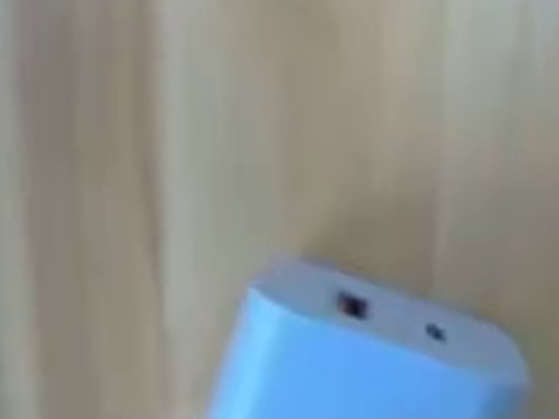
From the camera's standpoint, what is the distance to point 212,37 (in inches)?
5.54

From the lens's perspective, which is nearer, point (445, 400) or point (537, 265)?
point (445, 400)

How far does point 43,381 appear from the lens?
0.158 meters

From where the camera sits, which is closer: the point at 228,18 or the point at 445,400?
the point at 445,400

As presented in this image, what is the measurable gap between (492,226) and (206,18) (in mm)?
54

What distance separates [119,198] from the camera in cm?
14.8

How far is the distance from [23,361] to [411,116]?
78 millimetres

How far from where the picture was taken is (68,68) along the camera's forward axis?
0.145 meters

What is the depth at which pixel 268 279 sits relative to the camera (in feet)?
0.426

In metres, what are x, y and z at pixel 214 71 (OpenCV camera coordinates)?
(-0.010, -0.021, 0.142)

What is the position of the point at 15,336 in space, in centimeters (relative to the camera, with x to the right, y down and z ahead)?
(-4.6, 2.2, 15.7)

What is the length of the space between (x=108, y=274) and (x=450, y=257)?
0.185 feet

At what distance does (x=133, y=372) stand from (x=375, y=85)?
2.48 inches

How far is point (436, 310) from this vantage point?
139 mm

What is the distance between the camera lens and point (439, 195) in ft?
0.462

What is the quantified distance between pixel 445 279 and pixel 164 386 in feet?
0.168

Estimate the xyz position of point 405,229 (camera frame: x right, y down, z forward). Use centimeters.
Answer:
(2.0, 0.3, 14.3)

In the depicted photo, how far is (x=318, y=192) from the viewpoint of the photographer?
144 mm

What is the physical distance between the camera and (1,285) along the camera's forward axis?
15.5cm

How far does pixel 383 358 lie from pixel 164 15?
2.47 inches
